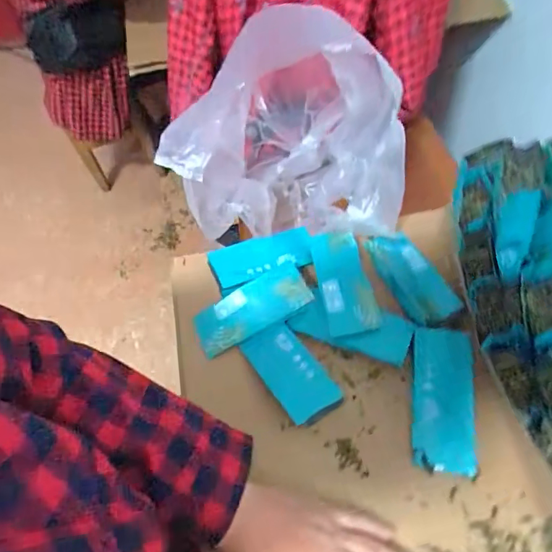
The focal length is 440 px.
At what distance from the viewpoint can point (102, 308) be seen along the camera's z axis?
50.38 inches

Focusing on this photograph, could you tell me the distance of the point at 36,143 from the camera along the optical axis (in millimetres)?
1321

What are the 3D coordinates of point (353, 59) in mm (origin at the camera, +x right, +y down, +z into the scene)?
(99, -276, 567)

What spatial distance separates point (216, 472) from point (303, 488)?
9.6cm

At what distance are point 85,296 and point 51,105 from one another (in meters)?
0.554

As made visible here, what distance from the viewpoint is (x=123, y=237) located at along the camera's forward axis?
4.440 ft

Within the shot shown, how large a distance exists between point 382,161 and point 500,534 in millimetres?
375

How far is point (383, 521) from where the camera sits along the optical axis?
15.70 inches

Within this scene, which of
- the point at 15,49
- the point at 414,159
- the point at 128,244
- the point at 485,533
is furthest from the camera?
the point at 128,244

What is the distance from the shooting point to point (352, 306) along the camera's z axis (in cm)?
49.0

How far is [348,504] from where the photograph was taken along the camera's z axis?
40.1 centimetres

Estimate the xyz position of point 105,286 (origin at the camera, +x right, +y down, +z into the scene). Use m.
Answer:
(-0.508, 0.031, 1.307)

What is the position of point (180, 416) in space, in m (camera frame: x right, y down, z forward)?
(-0.082, 0.121, 0.383)

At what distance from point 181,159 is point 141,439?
350 millimetres

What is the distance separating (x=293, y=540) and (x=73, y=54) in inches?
44.92

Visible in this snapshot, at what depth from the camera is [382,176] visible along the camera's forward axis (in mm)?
509

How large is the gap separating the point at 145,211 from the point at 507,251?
120.5 centimetres

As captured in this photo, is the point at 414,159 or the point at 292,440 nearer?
the point at 292,440

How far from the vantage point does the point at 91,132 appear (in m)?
1.304

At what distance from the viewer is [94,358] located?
0.369 metres

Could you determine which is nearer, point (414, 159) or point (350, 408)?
point (350, 408)

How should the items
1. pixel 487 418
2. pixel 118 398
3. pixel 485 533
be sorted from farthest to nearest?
pixel 487 418
pixel 485 533
pixel 118 398

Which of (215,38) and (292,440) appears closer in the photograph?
(292,440)
